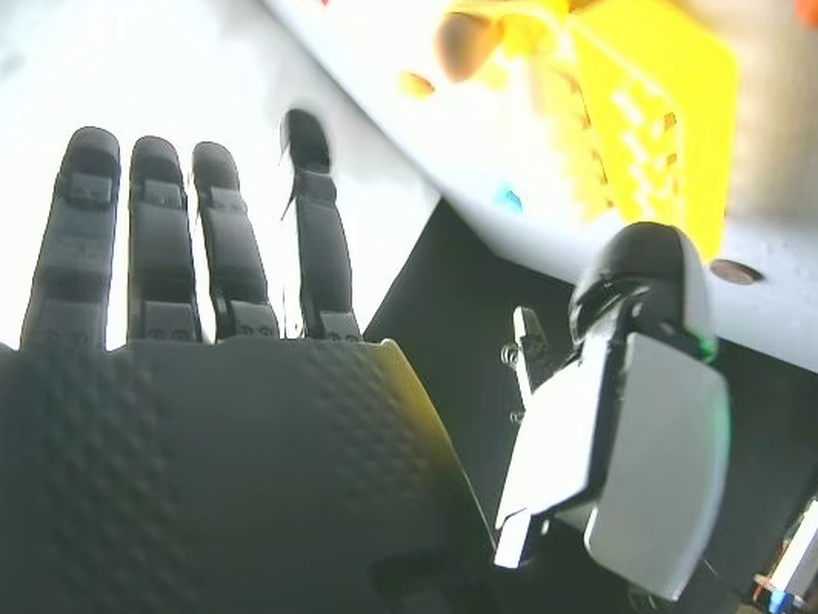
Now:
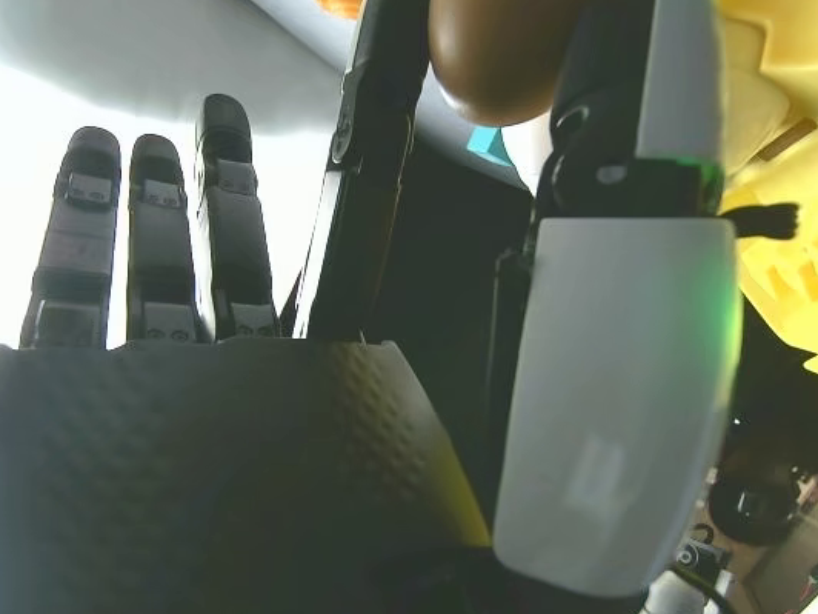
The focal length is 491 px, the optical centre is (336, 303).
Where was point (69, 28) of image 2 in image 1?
[270, 101]
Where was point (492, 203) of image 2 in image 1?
[521, 285]
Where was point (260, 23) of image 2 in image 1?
[366, 124]
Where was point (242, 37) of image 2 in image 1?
[355, 129]
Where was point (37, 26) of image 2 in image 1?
[257, 97]
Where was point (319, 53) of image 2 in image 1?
[399, 149]
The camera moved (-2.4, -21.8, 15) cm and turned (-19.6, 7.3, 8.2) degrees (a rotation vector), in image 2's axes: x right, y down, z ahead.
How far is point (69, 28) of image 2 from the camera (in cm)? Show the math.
In image 1: (270, 101)
Lens distortion: too large to triangulate
Depth by eye ≈ 27.7 cm
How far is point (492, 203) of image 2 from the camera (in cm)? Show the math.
In image 1: (521, 285)
Lens distortion: small
Corrected for the turn = (521, 285) rotated by (19.6, -7.3, -8.2) degrees = (447, 88)
Shift in y = 88 − 203 = -115 px
Pixels from centre = 88 − 303 = -215 px
Depth = (focal length × move down − pixels from centre × move ahead) ÷ shift = (491 × (-21.8) − (-215) × 15) ÷ (-115) = (-10703.8 − (-3225)) ÷ (-115) = -7478.8 ÷ (-115) = 65.0 cm
